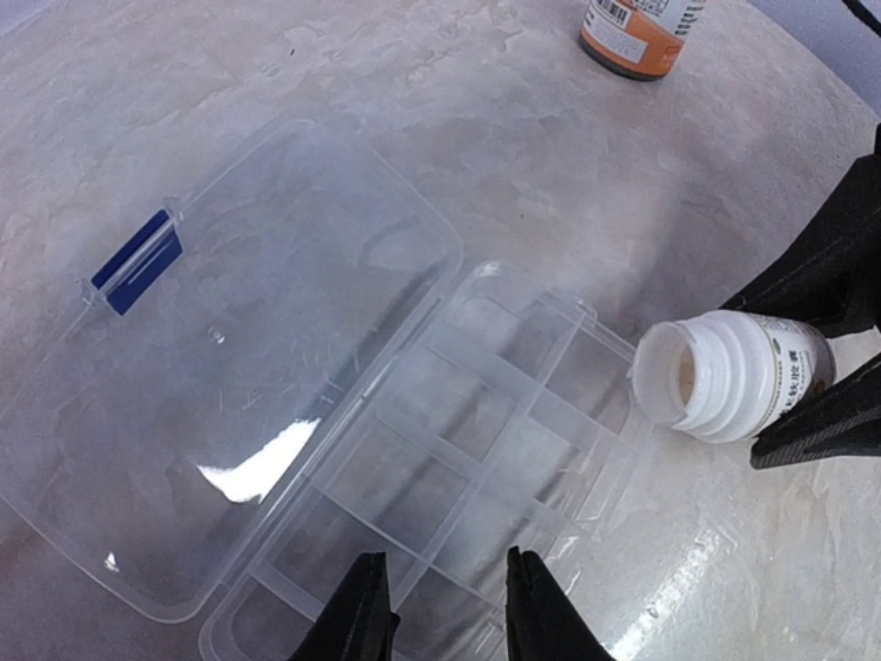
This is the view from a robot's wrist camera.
Operator: Relative to the gripper in the camera image, which side does the orange-labelled bottle at (636,25) occupy, right or left?
Robot: Right
Operator: In the camera view, which side of the orange-labelled bottle at (636,25), left or right, faces away from the gripper?
Robot: Right
Operator: Splitting the image down the middle, would the right piece hold less or more of the small white bottle at (730,375) than the left piece?
Robot: More
Operator: Leaving out the nearer of the orange-labelled bottle at (636,25) and the small white bottle at (730,375) to the camera, is the orange-labelled bottle at (636,25) the one left?
Robot: Yes
Operator: Is the small white bottle at (730,375) closer to the left or right edge of the photo?
Robot: Right
